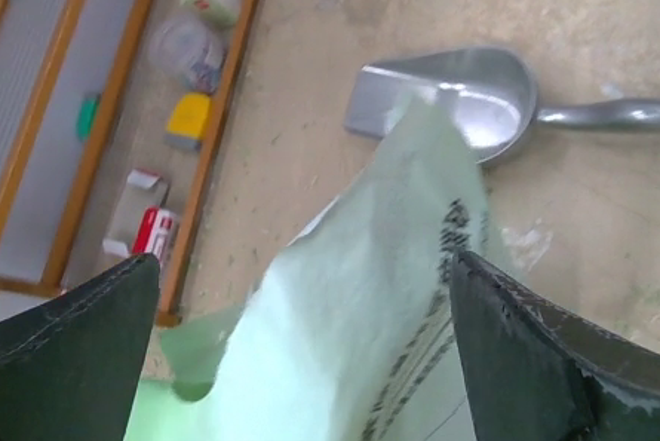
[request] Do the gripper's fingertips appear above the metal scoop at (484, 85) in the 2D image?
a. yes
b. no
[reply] b
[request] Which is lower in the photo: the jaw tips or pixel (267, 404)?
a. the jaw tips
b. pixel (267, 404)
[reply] b
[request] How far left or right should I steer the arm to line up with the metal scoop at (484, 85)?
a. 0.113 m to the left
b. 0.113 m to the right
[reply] b
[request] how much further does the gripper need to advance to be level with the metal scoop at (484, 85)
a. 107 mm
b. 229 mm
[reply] b
